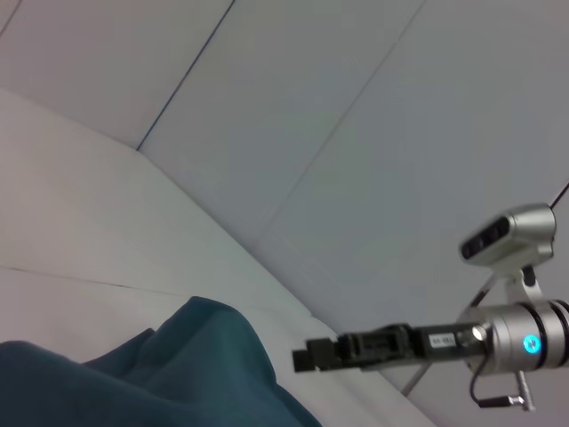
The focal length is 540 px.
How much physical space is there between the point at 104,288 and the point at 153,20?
2.464 ft

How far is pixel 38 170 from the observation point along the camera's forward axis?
0.700 metres

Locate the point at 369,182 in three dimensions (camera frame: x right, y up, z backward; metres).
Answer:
(0.165, 0.063, -0.986)

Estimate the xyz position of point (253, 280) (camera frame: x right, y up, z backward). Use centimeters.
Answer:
(-4.2, -10.6, -90.4)

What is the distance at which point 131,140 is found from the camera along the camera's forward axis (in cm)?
123.5

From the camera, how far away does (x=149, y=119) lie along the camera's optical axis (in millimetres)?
1240

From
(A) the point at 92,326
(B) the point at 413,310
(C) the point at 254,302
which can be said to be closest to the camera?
(A) the point at 92,326

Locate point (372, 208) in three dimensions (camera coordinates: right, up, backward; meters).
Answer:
(0.169, 0.016, -0.973)

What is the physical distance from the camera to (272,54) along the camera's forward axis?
1145 millimetres

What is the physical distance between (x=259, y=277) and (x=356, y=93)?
15.61 inches

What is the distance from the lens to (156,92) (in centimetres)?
121.0

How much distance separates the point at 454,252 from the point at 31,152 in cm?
65.6

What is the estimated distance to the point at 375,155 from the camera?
3.252 ft

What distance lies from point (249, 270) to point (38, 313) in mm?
549

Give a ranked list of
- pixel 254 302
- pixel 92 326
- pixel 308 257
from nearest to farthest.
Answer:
pixel 92 326
pixel 254 302
pixel 308 257

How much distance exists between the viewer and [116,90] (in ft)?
3.712

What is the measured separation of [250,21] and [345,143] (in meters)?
0.376

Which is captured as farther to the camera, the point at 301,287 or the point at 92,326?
the point at 301,287

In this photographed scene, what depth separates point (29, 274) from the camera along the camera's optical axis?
0.453 meters

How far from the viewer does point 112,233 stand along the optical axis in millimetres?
667

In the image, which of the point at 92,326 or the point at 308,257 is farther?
the point at 308,257

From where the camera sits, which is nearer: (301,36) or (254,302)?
(254,302)

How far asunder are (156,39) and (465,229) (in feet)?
2.371
